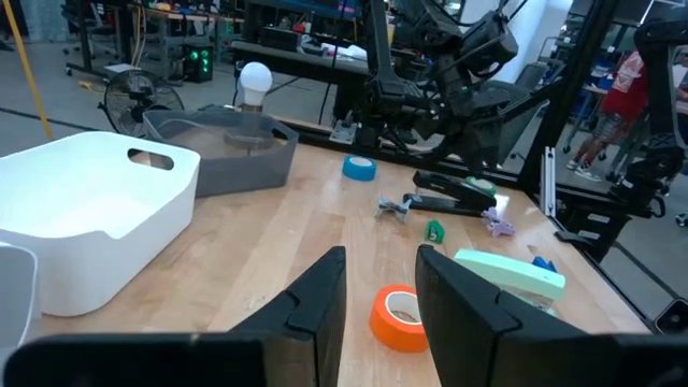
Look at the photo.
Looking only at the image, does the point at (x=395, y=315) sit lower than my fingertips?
Yes.
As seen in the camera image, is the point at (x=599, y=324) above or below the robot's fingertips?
The point at (x=599, y=324) appears below the robot's fingertips in the camera image.
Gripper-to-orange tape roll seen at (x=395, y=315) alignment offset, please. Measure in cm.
Needs 3.2cm to the right and 15.0cm down to point at the orange tape roll seen at (x=395, y=315).
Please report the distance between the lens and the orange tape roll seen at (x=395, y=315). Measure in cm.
31.0cm from the camera.
